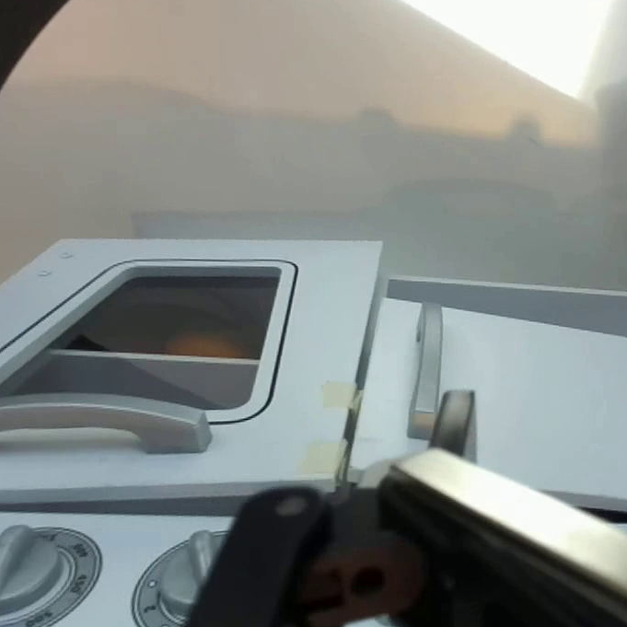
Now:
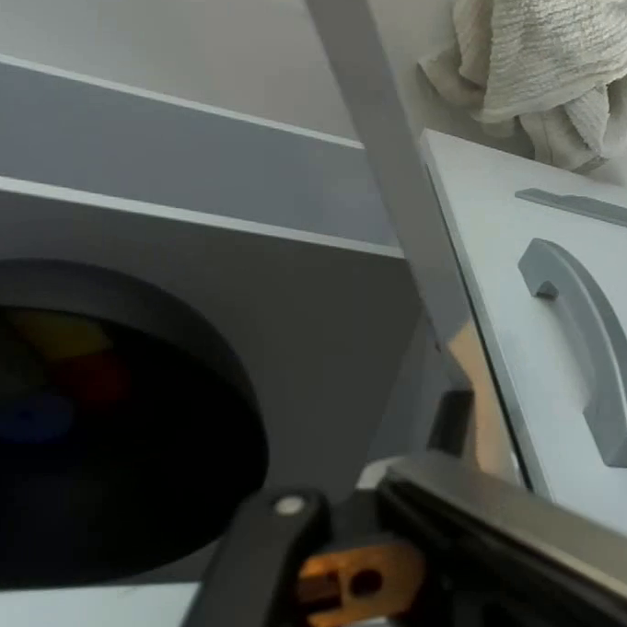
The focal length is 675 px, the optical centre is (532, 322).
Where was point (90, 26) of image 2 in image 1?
[451, 250]
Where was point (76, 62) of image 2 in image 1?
[443, 272]
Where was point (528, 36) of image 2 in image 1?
out of view
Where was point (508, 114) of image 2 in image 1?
out of view
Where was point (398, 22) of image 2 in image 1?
out of view
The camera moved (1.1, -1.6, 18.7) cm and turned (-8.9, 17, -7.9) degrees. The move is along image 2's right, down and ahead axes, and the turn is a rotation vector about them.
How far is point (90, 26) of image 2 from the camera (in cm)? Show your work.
Same point in image 1: (451, 250)
Lens distortion: small
Corrected for the turn = (451, 250) rotated by (8.9, -17, 7.9) degrees = (248, 103)
Shift in x = 248 - 90 = 158 px
Pixels from centre = 248 - 532 = -284 px
Depth = (focal length × move right - pixels from centre × move ahead) / shift = (675 × 1.1 - (-284) × 18.7) / 158 = (742.5 - (-5310.8)) / 158 = 6053.3 / 158 = 38.3 cm
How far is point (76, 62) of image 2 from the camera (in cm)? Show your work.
Same point in image 1: (443, 272)
Lens distortion: small
Corrected for the turn = (443, 272) rotated by (8.9, -17, 7.9) degrees = (236, 126)
Shift in x = 236 - 76 = 160 px
Pixels from centre = 236 - 532 = -296 px
Depth = (focal length × move right - pixels from centre × move ahead) / shift = (675 × 1.1 - (-296) × 18.7) / 160 = (742.5 - (-5535.2)) / 160 = 6277.7 / 160 = 39.2 cm
